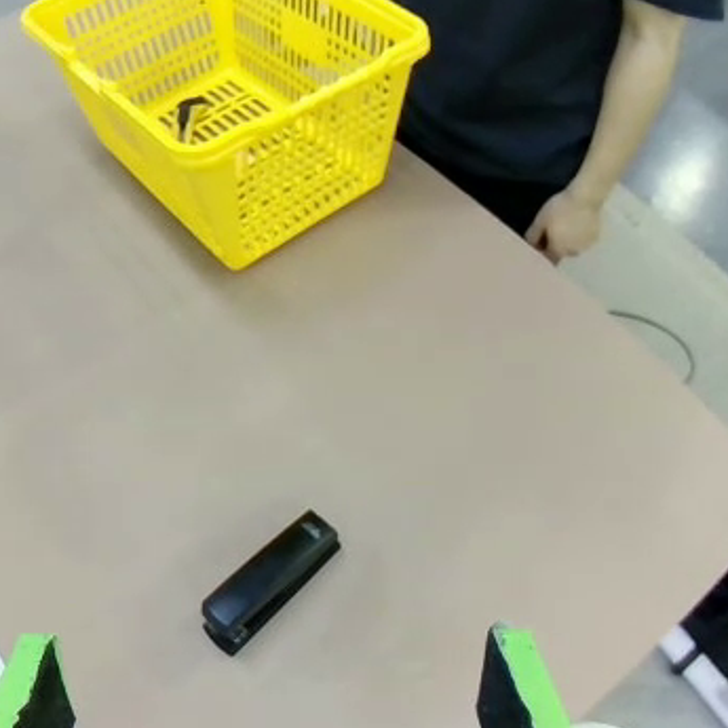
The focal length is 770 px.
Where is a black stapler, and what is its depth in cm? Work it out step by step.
Position in the image: (266, 579)
Edge pixels: (209, 637), (325, 521)
Size in the image = sqrt((325 - 209)^2 + (637 - 521)^2) = 164 px
Actual size ≈ 11.8 cm
Distance from the camera = focal length * actual size / size in the image = 770 * 11.8 / 164 = 55.4 cm
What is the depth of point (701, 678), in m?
1.221
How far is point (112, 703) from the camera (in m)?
0.540
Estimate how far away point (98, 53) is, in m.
0.764
